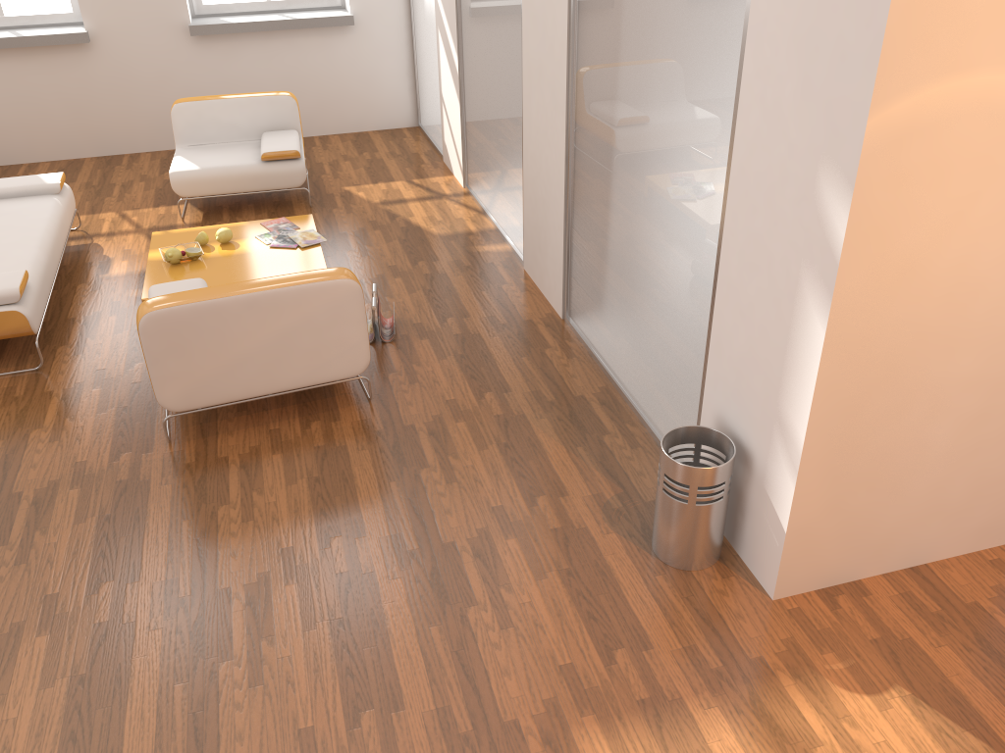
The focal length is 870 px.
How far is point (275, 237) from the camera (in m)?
5.39
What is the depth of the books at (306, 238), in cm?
533.1
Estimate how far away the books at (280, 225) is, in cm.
553.8
